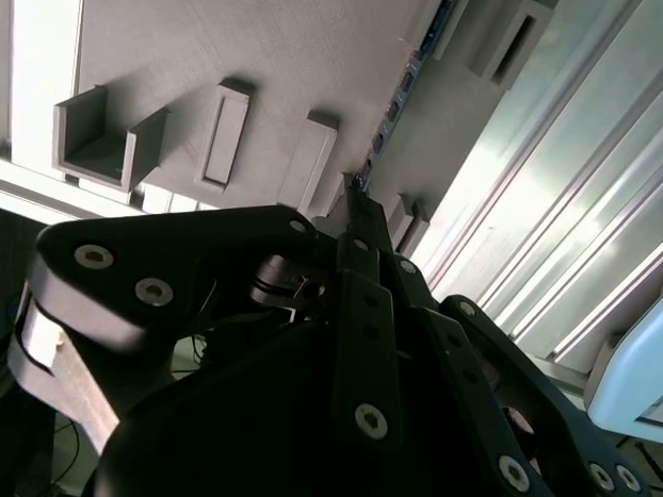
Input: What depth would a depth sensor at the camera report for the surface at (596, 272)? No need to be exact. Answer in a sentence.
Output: I'd estimate 11 inches.
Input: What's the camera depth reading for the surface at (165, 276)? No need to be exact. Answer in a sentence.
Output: Its depth is about 3 inches.
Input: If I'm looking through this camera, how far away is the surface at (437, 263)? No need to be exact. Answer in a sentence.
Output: That's 11 inches.
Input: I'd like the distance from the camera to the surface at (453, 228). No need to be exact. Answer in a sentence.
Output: Its depth is about 10 inches.
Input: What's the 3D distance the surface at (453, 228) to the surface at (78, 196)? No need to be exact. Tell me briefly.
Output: Around 9 inches, point to point.
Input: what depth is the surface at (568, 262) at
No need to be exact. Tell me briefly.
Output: About 11 inches from the camera.
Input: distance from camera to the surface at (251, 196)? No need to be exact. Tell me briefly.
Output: About 10 inches.
